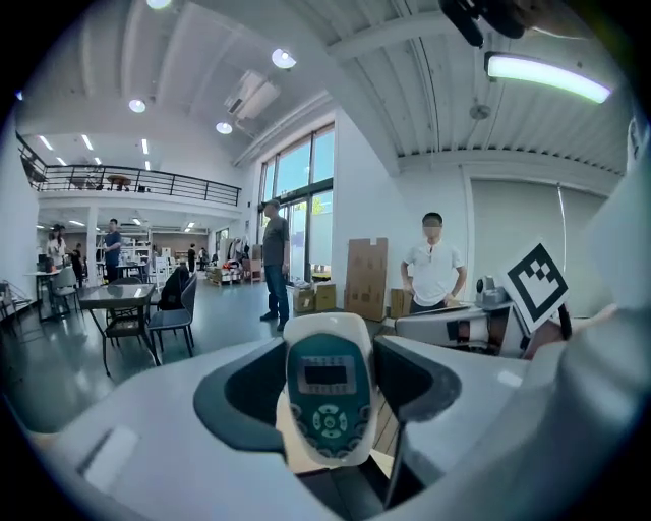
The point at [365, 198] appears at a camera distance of 2.4 metres.
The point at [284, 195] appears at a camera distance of 3.9 metres.
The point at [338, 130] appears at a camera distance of 2.6 metres.
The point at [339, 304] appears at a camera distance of 2.7 metres.
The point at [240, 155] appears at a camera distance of 4.4 metres.
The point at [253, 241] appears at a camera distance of 4.6 metres.
